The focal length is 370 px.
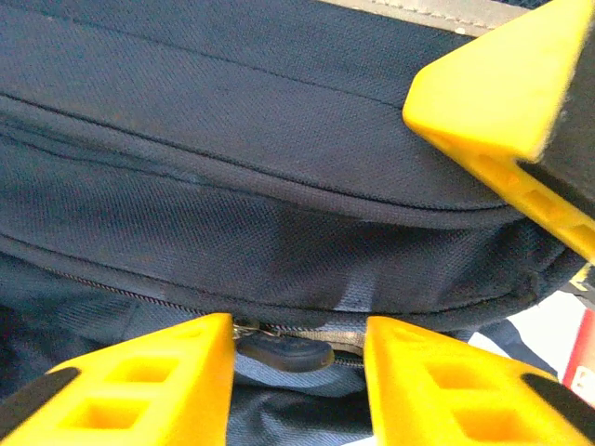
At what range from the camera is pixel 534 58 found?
7.0 centimetres

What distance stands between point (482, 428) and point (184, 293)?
75 millimetres

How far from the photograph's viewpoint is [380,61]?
0.299 ft

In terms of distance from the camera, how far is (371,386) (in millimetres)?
87

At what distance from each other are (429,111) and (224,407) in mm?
85

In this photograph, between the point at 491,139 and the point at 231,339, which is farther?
the point at 231,339

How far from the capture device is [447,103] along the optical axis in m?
0.08

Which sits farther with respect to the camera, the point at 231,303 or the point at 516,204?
the point at 231,303

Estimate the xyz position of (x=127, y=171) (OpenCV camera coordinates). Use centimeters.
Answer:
(-4.3, -1.3, 9.3)

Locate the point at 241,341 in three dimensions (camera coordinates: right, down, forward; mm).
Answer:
(-16, 36, 108)

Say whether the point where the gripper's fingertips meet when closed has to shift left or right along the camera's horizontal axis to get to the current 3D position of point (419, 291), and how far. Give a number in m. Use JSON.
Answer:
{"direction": "right", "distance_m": 0.032}

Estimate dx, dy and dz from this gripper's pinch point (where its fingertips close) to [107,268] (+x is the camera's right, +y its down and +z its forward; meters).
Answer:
(-0.054, -0.016, 0.006)

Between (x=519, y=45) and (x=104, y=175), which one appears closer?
(x=519, y=45)

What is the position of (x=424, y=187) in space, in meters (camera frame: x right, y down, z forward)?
(0.030, -0.008, 0.086)

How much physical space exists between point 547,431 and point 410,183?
5.3 cm

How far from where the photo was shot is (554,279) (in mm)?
90

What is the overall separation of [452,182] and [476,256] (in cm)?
2.2

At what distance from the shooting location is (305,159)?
0.280 feet

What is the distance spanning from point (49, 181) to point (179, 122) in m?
0.04

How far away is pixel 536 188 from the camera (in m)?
0.07

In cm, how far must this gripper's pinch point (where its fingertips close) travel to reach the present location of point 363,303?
1.9

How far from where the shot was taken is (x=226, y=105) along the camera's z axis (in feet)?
0.29

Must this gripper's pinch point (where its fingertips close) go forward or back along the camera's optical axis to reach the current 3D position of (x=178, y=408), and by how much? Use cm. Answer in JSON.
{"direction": "back", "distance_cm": 3.9}

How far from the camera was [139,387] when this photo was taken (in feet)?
0.19

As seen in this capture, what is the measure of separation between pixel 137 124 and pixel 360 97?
0.179 ft
